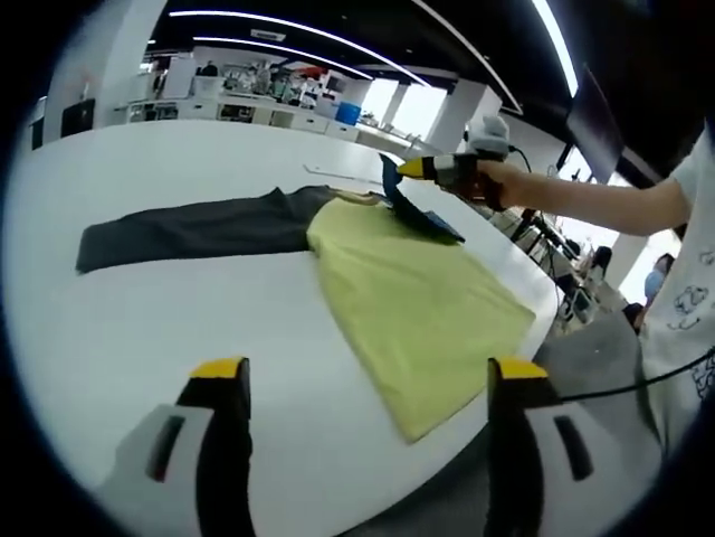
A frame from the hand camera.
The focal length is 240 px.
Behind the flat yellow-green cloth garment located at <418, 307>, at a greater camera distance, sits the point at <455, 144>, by 3.73 meters.
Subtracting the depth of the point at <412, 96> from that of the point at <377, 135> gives -2.61 meters.
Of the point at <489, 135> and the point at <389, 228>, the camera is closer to the point at <489, 135>.
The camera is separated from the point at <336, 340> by 0.20 meters.
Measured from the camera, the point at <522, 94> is 2.95 meters away.
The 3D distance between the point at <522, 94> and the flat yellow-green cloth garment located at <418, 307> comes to 5.20 meters.
